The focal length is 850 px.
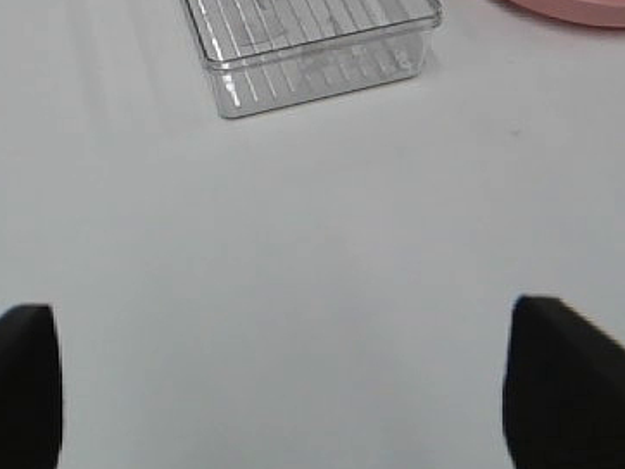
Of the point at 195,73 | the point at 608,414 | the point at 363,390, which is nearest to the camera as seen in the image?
the point at 608,414

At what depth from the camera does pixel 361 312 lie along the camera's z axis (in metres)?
0.402

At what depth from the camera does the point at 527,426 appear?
4.58 inches

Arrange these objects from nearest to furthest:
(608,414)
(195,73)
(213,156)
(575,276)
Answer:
(608,414) → (575,276) → (213,156) → (195,73)

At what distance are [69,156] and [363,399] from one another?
0.661ft

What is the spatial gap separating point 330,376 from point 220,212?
0.336 ft

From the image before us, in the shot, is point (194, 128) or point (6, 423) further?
point (194, 128)

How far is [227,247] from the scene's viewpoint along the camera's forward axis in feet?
1.380

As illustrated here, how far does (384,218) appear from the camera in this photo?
0.433 meters

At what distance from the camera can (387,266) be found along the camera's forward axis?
41.7 cm

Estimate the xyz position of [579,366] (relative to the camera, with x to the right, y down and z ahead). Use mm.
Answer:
(30, 15, 100)

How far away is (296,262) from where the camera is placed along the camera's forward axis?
41.7cm

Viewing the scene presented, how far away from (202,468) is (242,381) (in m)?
0.040

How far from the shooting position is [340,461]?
0.365 m

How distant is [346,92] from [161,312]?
167 millimetres

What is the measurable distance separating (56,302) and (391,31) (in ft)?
0.714

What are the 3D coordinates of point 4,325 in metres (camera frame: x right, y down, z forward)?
(-0.039, 0.011, 0.109)

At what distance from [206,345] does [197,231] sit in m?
0.062

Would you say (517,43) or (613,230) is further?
(517,43)

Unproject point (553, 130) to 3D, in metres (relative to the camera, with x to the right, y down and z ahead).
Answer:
(0.131, -0.057, 0.468)

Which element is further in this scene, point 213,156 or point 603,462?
point 213,156

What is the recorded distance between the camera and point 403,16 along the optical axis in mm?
503

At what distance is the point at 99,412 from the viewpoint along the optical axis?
1.222 feet
